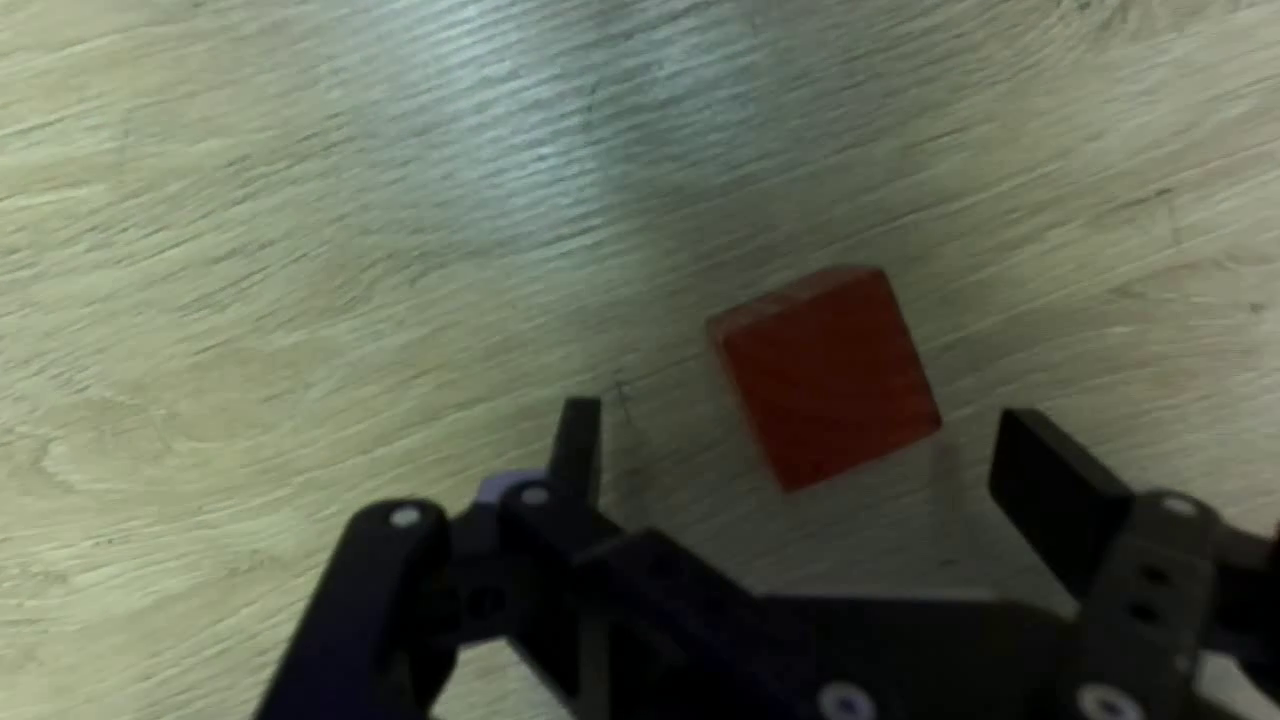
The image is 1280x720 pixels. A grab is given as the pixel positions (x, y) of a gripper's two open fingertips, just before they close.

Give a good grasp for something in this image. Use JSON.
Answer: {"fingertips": [[695, 419], [926, 315]]}

